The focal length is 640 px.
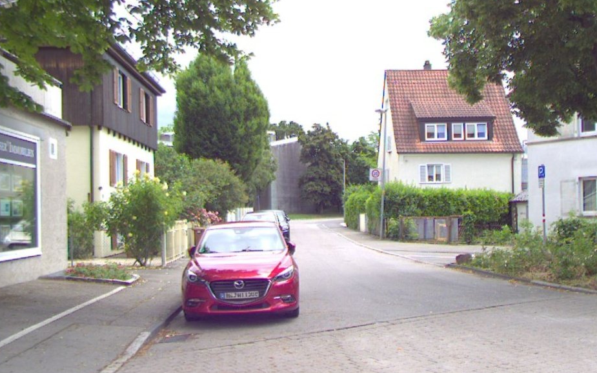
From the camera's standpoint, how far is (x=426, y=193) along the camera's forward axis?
33.1 meters

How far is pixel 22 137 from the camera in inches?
513

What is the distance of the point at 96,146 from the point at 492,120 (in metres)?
30.8

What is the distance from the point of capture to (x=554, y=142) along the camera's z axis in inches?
1059

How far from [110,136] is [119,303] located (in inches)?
551

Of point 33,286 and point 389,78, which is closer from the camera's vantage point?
point 33,286

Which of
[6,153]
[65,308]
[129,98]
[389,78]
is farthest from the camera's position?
[389,78]

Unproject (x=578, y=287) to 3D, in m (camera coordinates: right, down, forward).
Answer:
(5.25, 1.83, 12.00)

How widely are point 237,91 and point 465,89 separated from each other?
977 inches

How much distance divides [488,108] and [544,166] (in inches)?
682

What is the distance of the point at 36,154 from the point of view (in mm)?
13668

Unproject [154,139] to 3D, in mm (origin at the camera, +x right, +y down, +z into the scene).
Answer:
(-7508, -2385, 33049)

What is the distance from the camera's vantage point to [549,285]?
1226cm

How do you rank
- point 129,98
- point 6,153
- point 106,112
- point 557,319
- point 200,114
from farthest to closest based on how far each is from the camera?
point 200,114 > point 129,98 > point 106,112 > point 6,153 > point 557,319

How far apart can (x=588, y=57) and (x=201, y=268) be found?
10204mm

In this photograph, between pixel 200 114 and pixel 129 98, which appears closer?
pixel 129 98

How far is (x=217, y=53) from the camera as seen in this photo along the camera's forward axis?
34.1 ft

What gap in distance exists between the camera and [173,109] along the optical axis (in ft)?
136

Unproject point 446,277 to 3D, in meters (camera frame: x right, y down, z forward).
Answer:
(3.20, 1.89, 13.81)

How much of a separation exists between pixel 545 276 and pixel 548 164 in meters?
15.3

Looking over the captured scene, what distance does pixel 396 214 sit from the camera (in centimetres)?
3011

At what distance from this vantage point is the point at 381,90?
4875cm

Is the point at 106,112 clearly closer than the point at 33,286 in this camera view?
No
